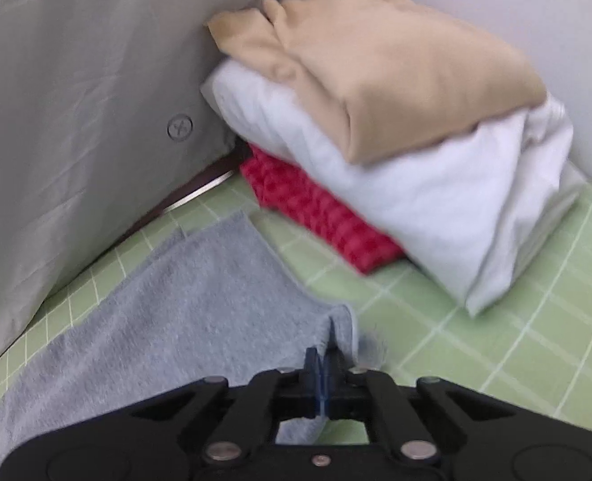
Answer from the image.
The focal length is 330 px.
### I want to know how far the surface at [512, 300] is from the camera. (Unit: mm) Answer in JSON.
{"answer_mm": 181}

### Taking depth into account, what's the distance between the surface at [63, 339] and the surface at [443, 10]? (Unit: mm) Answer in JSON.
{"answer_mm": 528}

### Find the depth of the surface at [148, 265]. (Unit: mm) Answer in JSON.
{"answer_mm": 285}

